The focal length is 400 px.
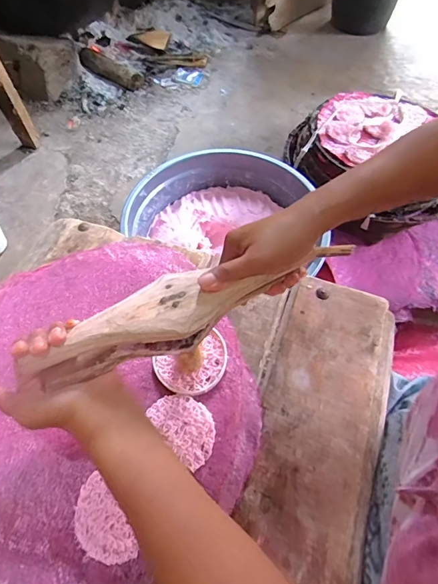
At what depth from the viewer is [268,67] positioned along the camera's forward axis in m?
1.430

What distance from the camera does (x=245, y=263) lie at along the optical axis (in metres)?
0.373

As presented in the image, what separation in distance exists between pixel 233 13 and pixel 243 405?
1767 millimetres

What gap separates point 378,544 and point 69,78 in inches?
59.76

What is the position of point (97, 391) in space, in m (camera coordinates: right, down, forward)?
(-0.114, 0.089, 0.380)

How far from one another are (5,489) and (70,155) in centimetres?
102.3

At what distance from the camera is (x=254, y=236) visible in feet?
1.234

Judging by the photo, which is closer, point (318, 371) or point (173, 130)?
point (318, 371)

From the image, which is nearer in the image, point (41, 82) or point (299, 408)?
point (299, 408)

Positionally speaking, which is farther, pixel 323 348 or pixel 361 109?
pixel 361 109

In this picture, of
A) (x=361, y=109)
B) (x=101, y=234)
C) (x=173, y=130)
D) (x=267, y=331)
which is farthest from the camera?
(x=173, y=130)

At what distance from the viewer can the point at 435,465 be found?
31.3 centimetres

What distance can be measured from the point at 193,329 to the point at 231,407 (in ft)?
0.466

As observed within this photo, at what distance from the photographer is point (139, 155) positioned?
1184 millimetres

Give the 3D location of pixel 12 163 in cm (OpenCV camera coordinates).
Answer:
(-63.8, -39.7, 114.4)

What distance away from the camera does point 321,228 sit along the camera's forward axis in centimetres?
37.2

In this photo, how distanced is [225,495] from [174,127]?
1122 millimetres

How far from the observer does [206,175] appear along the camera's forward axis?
95.0cm

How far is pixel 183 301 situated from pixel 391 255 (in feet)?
2.409

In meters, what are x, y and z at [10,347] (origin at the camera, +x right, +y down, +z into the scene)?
(-0.262, 0.066, 0.497)

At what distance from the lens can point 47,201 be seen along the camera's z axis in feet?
3.524

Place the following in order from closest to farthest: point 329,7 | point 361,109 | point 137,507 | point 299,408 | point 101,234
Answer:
point 137,507 → point 299,408 → point 101,234 → point 361,109 → point 329,7

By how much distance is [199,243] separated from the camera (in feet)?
2.905
